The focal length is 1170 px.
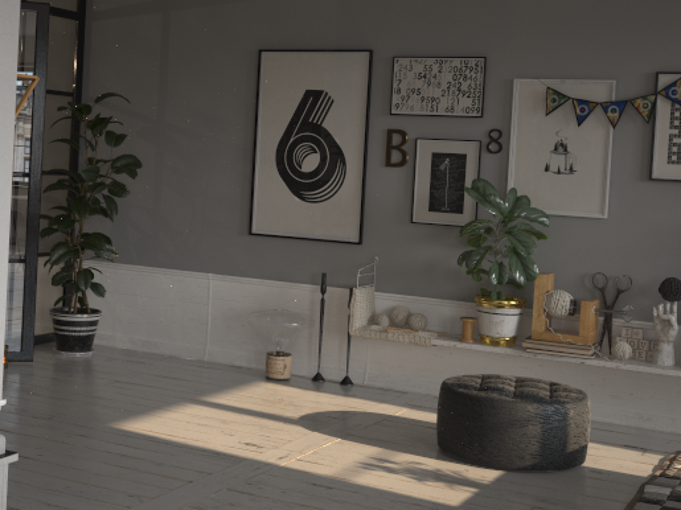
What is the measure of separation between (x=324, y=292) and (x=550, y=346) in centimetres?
150

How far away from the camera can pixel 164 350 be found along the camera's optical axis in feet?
26.7

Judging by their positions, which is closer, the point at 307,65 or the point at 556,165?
the point at 556,165

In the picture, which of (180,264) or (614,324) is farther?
(180,264)

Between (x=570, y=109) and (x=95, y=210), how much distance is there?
3015 mm

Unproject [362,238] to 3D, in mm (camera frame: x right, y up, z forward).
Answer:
(139, 108, 7486)

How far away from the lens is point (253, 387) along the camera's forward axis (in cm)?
716

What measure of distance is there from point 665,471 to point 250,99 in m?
3.58

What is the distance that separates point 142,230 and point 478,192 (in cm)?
262

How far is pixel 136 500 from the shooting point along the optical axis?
15.4ft

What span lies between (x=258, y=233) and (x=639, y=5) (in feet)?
9.08

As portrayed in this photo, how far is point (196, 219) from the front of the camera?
26.2 feet

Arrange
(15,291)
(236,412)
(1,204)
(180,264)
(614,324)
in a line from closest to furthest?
(1,204)
(236,412)
(614,324)
(15,291)
(180,264)

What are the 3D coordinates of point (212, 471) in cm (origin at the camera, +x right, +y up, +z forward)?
(-57, -96, 522)

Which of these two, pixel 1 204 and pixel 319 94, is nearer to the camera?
pixel 1 204

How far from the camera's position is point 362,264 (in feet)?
24.6

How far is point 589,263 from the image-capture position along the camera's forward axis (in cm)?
691

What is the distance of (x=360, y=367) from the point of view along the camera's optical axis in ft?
24.7

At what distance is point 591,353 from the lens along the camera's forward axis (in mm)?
6673

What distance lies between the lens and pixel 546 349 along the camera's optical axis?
6.72 m

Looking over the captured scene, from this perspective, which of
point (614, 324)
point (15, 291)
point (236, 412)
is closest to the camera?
point (236, 412)

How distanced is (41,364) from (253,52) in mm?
2478

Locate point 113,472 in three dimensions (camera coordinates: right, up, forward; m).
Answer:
(-0.99, -0.95, 5.09)
